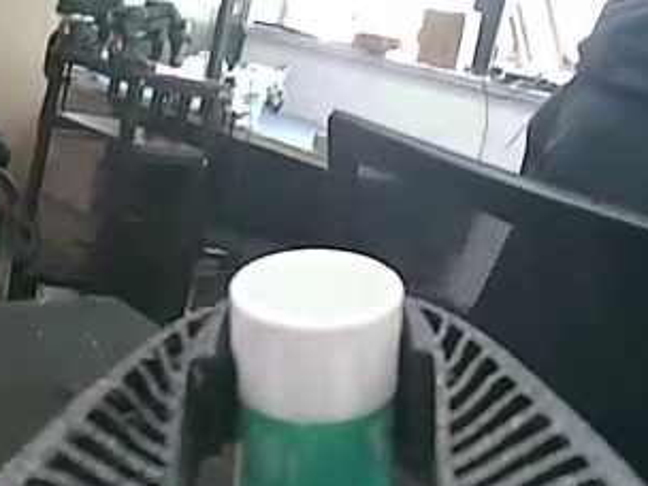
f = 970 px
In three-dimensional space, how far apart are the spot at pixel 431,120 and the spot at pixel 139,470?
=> ~252.6 cm.
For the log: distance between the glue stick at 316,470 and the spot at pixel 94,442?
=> ~3.3 cm.
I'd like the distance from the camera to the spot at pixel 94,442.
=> ~10.3 cm.
